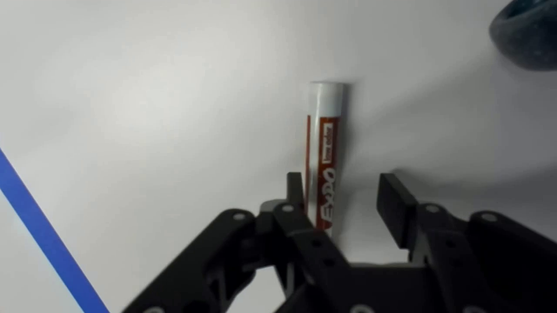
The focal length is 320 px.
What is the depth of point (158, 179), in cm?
21.8
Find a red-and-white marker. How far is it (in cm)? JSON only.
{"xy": [325, 91], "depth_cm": 16.9}
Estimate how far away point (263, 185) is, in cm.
20.2
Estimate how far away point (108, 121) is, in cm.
21.5
